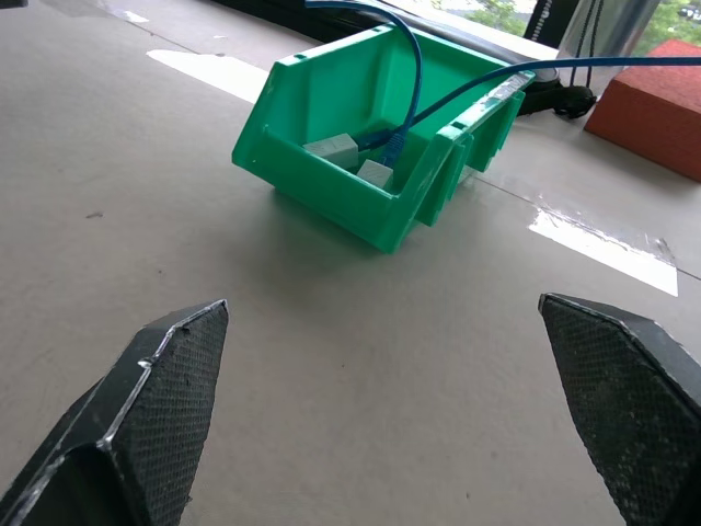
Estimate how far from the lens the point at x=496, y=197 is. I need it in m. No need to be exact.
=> About 0.33 metres
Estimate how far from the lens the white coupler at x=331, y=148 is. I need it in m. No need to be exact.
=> About 0.30 metres
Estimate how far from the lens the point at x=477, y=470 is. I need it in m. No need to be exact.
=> About 0.18 metres
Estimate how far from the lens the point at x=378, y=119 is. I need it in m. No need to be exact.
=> About 0.37 metres
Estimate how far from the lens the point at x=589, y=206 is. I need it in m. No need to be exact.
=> About 0.33 metres
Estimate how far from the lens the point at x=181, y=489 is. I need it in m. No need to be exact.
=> About 0.07 metres
